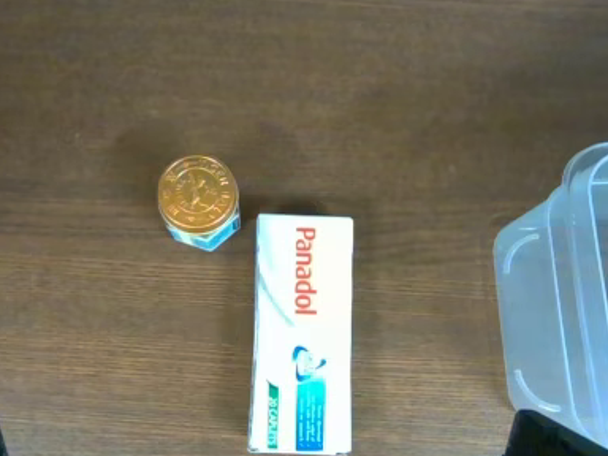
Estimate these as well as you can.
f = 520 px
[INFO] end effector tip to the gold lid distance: 0.17 metres
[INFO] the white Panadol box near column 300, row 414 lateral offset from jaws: right 0.02 metres
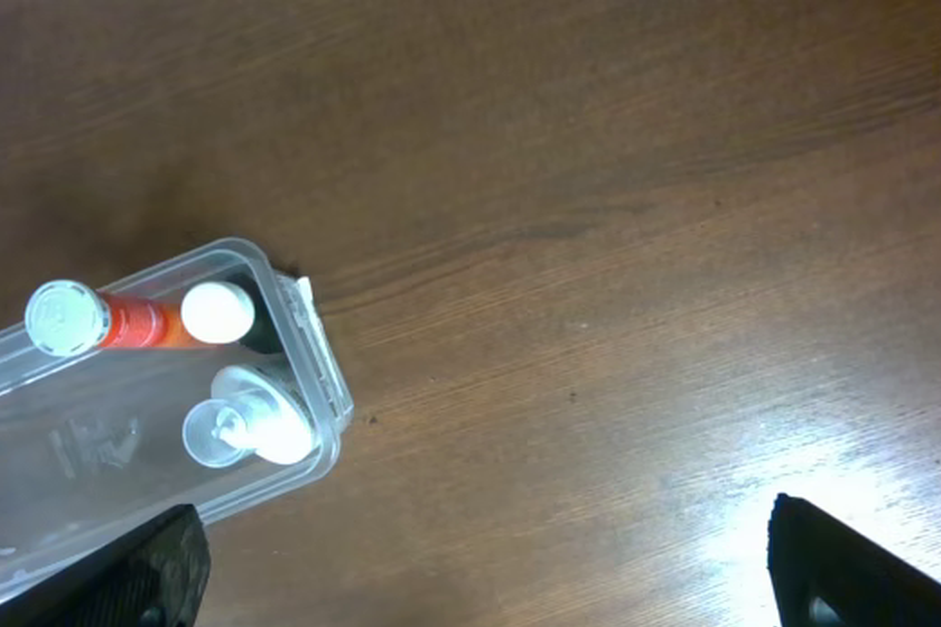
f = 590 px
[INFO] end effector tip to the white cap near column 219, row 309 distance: 0.22 metres
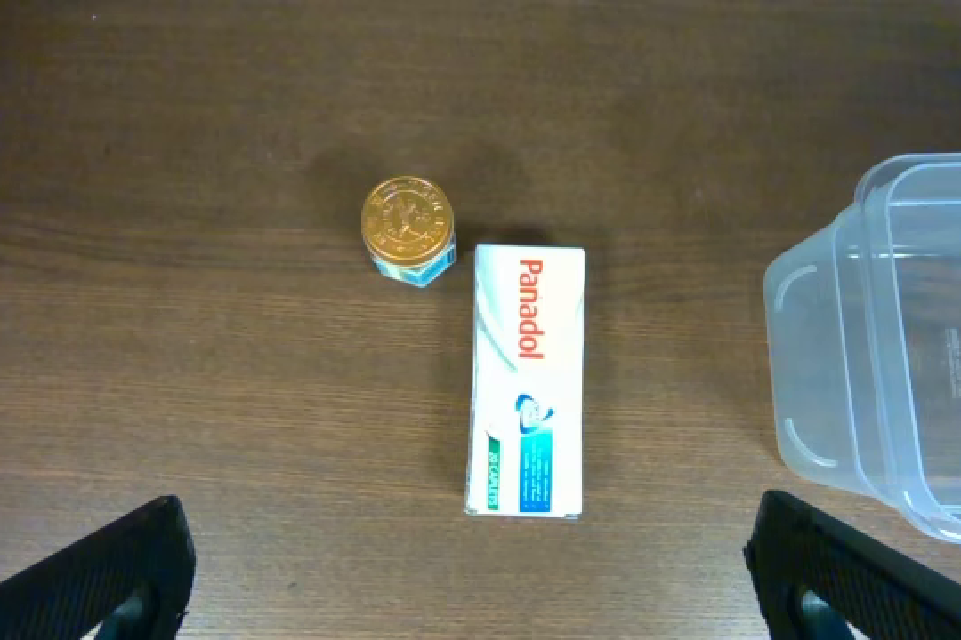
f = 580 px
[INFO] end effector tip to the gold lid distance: 0.17 metres
